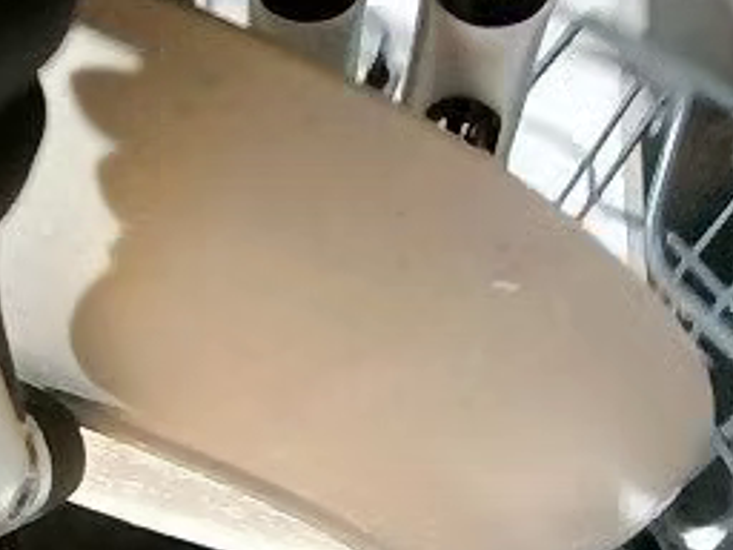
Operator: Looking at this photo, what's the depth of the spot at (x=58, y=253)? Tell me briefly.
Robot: The depth is 4.0 inches.
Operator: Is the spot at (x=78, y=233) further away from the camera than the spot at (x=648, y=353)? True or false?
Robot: False
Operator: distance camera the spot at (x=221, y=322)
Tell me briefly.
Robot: The depth is 4.3 inches.
